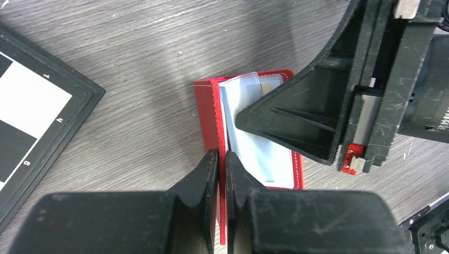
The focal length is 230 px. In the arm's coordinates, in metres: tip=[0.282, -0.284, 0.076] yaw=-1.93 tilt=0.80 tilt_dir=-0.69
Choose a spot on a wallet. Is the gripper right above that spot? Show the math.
Wallet: at (226, 93)
Going straight down, the gripper lands at: (201, 141)
Offset right in the image: about 0.016 m
Offset up in the image: about 0.040 m
Image right, in the arm's axes = (cos(yaw), sin(yaw)) = (cos(-1.93), sin(-1.93)) = (-0.352, -0.936)
Image up, in the arm's axes = (-sin(yaw), cos(yaw)) = (0.936, -0.352)
Move = offset right * image right + offset up * image up = 0.016 * (-0.352, -0.936) + 0.040 * (0.936, -0.352) = (0.032, -0.029) m
Goal = tip + move = (0.282, -0.284) + (0.032, -0.029) = (0.314, -0.313) m
Distance to move = sqrt(0.032^2 + (-0.029)^2) = 0.043 m
Lined up (within 0.02 m)? 0.043 >= 0.02, so no
